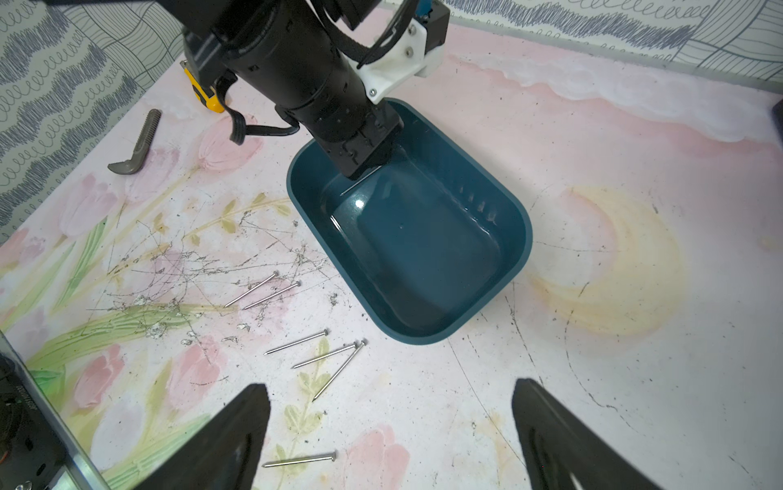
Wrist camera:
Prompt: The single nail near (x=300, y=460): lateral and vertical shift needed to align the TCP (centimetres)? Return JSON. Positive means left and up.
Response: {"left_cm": 8.5, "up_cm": -20.7}

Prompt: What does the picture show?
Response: A black robotic gripper reaches over a teal tray on a worn, floral-patterned surface with metal nails scattered beside it.

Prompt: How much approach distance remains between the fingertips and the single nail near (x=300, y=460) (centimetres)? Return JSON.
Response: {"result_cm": 8.4}

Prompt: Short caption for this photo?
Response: Robot gripper sorting nails into tray

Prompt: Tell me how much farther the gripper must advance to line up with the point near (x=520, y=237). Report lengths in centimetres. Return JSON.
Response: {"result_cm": 16.3}

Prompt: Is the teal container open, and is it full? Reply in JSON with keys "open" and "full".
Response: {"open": true, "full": false}

